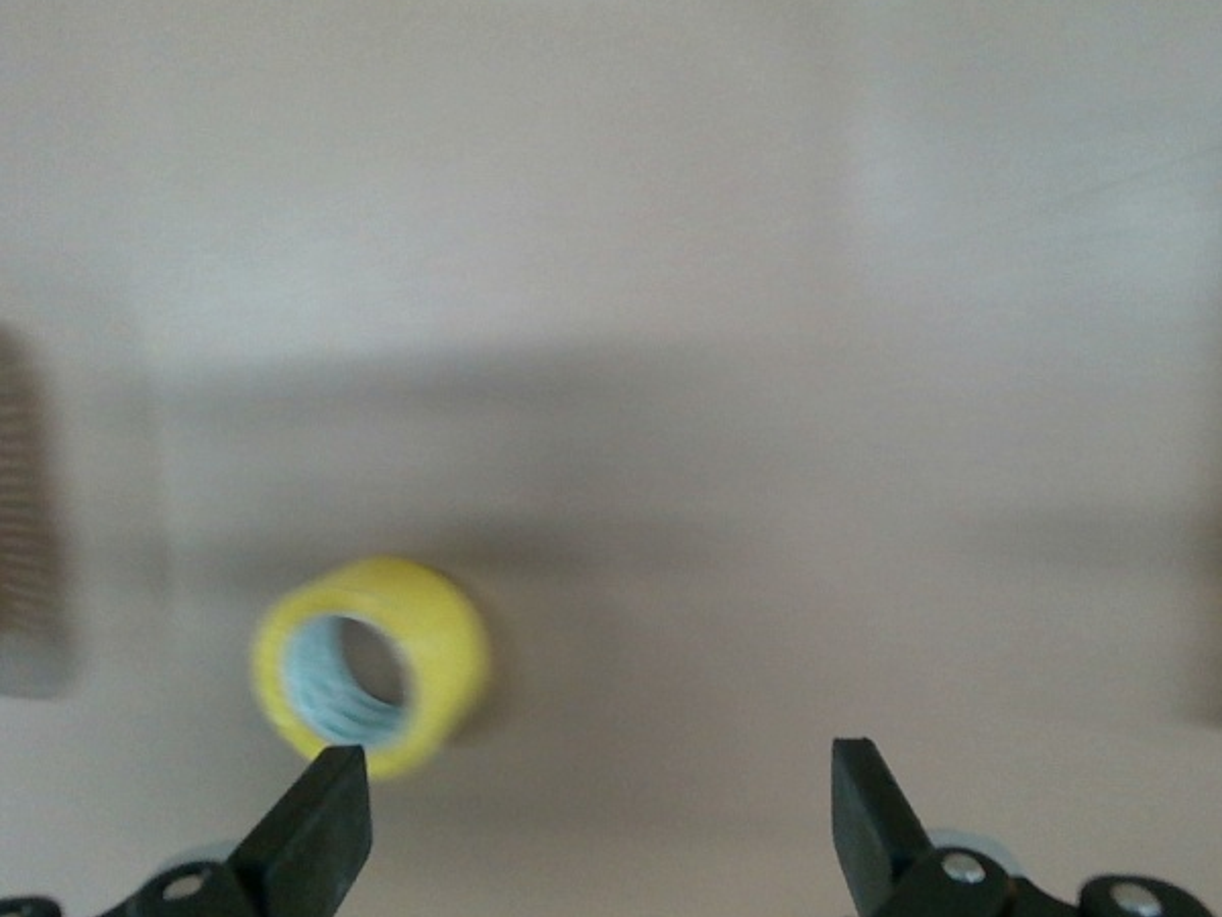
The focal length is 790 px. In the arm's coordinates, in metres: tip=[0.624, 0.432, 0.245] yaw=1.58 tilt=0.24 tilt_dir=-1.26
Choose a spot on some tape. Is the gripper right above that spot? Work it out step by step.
Tape: pixel (314, 702)
Spot straight below the gripper: (741, 497)
Gap right in the picture ≈ -0.206 m
Gap up in the picture ≈ -0.100 m
Picture right, in the arm's axes = (cos(yaw), sin(yaw)) = (cos(1.58), sin(1.58)) = (-0.009, 1.000)
Picture up, in the arm's axes = (-sin(yaw), cos(yaw)) = (-1.000, -0.009)
Move = gap right × picture right + gap up × picture up = -0.206 × (-0.009, 1.000) + (-0.100) × (-1.000, -0.009) = (0.102, -0.205) m
Target = tip + move = (0.624, 0.432) + (0.102, -0.205) = (0.726, 0.227) m
Distance to move = √(0.102² + (-0.205)²) = 0.229 m
Lined up (within 0.02 m)? 0.229 ≥ 0.02, so no
